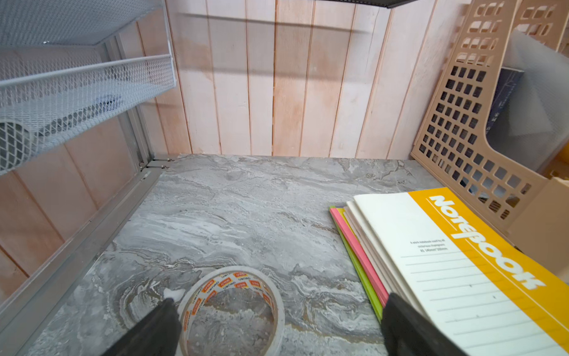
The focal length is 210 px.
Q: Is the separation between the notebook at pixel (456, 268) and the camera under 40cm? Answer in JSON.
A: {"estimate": true}
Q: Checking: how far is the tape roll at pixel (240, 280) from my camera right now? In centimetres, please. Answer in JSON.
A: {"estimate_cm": 21.2}
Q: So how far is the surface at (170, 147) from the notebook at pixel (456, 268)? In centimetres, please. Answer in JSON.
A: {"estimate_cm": 50.9}
